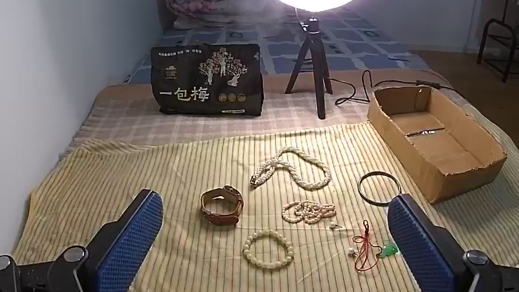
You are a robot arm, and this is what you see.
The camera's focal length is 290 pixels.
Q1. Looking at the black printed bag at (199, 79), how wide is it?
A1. approximately 14 cm

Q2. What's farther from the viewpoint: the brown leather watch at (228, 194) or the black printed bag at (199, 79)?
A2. the black printed bag

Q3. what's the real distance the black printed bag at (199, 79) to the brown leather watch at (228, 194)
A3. approximately 27 cm

